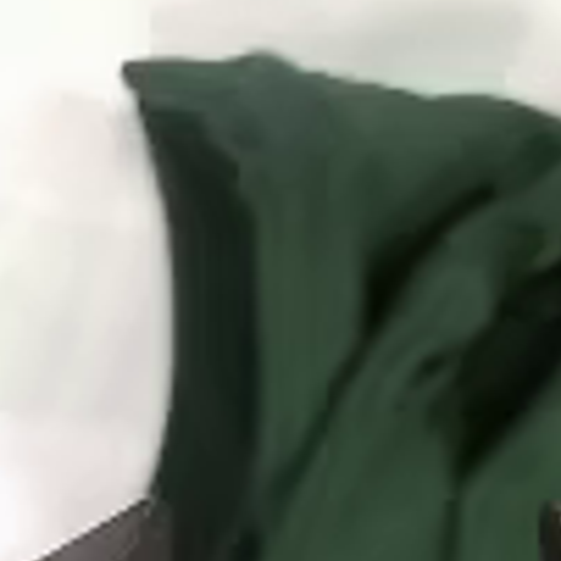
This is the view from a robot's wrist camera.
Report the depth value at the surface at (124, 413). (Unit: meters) 0.271 meters
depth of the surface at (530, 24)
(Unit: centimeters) 29.0 centimeters
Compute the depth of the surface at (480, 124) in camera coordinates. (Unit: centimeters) 27.8 centimeters
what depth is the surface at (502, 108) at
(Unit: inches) 11.1 inches
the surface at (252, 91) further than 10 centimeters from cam yes
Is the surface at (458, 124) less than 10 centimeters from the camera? no
